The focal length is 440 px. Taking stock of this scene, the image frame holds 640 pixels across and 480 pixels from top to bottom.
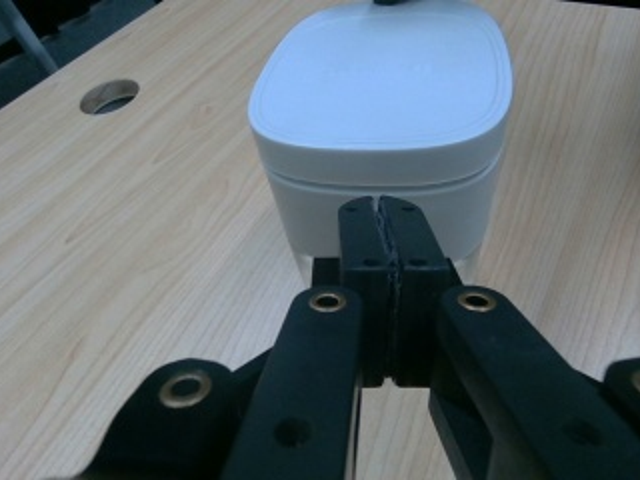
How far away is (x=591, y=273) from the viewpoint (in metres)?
0.202

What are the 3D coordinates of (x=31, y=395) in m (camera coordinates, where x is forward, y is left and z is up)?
(0.212, 0.136, -0.073)

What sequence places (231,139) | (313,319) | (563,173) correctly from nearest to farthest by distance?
(313,319) < (563,173) < (231,139)

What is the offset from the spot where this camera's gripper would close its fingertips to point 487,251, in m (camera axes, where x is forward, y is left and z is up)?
(0.108, -0.070, -0.004)

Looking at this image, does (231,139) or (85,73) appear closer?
(231,139)

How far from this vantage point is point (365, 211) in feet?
0.334

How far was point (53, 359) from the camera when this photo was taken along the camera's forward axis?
0.731 feet

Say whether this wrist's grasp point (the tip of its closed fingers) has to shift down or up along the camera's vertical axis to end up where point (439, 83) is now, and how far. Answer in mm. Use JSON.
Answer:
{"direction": "up", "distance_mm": 43}

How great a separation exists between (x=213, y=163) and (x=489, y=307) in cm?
25.4

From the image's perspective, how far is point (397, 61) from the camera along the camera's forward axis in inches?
4.89

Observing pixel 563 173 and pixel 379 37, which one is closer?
pixel 379 37

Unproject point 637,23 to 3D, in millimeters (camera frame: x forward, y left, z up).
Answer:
(324, -250, 171)

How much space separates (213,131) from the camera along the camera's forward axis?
0.321m

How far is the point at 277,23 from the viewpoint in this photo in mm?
412

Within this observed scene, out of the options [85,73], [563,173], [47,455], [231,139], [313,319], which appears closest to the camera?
[313,319]

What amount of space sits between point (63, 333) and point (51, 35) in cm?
226.2

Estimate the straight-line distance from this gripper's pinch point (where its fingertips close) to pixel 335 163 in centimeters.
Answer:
2.5

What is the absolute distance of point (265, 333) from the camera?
0.212 metres

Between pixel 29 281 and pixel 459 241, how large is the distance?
246 mm

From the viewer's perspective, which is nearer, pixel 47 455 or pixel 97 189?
pixel 47 455

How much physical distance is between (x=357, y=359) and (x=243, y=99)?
0.313 m

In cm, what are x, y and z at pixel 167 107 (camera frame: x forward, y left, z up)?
(35.0, 12.0, 10.5)

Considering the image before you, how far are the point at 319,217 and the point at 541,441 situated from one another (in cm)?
8.5

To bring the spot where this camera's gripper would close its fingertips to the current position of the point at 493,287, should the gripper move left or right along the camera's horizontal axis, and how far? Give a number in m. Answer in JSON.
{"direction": "right", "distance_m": 0.067}

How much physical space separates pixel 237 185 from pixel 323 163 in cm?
17.7

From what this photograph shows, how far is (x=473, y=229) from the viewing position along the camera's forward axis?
0.429ft

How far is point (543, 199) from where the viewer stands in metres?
0.234
